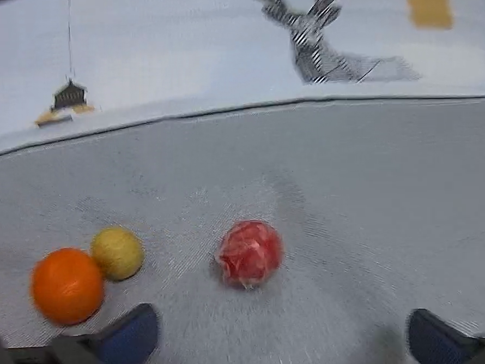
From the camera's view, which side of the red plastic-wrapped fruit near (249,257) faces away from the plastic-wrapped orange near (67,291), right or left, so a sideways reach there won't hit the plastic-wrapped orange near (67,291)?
right
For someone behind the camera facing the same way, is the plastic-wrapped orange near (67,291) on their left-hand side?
yes
